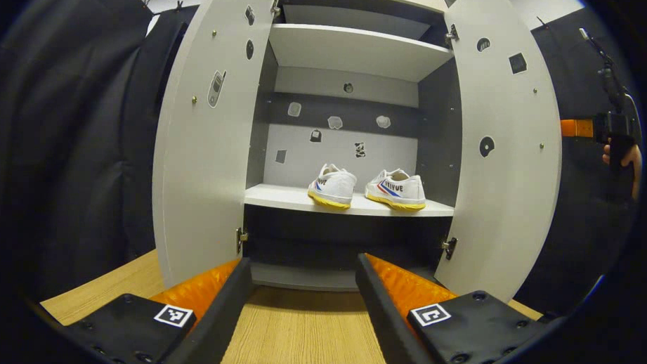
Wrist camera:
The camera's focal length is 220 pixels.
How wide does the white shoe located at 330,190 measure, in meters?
That'd be about 0.077 meters.
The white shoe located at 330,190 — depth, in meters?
The white shoe located at 330,190 sits about 0.396 meters away.
